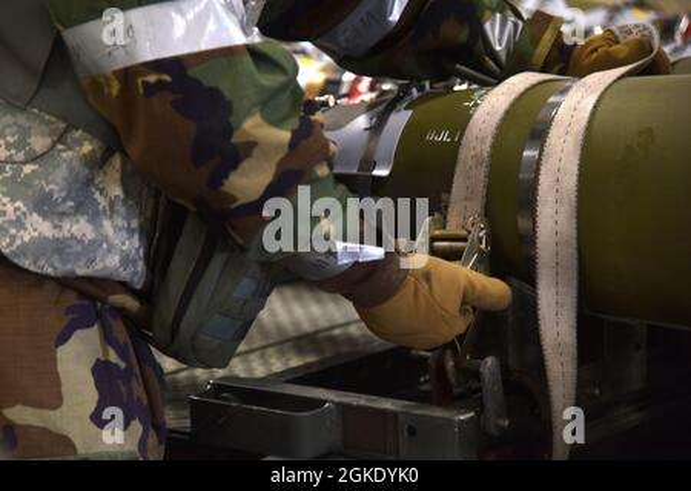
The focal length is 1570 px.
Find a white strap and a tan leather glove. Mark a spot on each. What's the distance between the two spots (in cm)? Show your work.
White strap: at (567, 233), depth ≈ 200.6 cm
Tan leather glove: at (433, 304), depth ≈ 193.7 cm
Offset in the image plane ≈ 19.5 cm
Depth offset = 200.6 - 193.7 = 6.9 cm
Total distance = sqrt(offset in the image plane^2 + depth offset^2) = sqrt(19.5^2 + 6.9^2) = 20.7 cm
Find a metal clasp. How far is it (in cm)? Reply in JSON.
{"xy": [476, 246], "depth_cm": 208.9}
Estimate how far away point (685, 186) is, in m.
1.920
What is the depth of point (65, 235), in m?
1.731
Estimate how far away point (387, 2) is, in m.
2.391
